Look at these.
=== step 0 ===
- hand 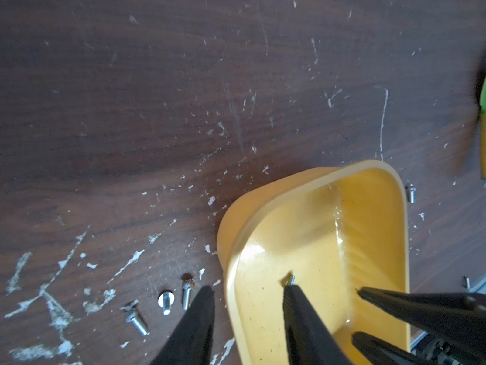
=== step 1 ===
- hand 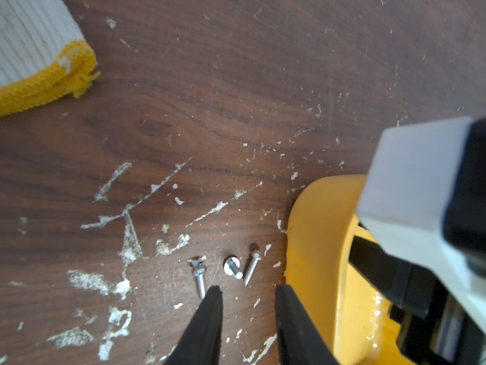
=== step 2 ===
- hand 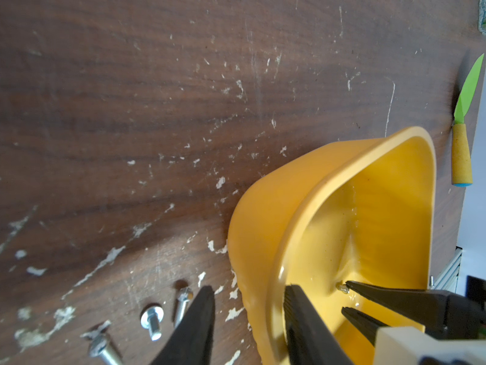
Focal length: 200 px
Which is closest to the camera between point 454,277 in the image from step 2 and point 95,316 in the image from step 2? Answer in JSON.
{"answer": "point 95,316 in the image from step 2"}
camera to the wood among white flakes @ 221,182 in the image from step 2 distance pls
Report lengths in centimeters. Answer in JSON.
{"answer_cm": 13.1}
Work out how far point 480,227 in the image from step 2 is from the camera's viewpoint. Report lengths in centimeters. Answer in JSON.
{"answer_cm": 51.1}
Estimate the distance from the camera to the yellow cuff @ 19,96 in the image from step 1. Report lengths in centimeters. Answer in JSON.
{"answer_cm": 8.9}
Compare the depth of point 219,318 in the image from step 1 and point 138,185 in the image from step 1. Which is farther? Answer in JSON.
{"answer": "point 138,185 in the image from step 1"}
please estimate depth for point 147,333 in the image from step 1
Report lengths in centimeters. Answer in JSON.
{"answer_cm": 13.2}
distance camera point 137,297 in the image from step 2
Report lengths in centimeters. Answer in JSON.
{"answer_cm": 11.5}
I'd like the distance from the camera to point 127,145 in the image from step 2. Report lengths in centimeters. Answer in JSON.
{"answer_cm": 10.1}
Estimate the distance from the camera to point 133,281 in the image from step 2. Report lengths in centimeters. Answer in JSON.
{"answer_cm": 11.2}
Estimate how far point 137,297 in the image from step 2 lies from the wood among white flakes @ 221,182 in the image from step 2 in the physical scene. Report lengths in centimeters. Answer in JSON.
{"answer_cm": 7.6}
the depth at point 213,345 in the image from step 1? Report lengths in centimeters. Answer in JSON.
{"answer_cm": 7.5}
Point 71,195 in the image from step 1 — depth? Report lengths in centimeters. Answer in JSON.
{"answer_cm": 10.8}
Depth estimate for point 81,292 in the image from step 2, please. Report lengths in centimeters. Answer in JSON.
{"answer_cm": 10.0}
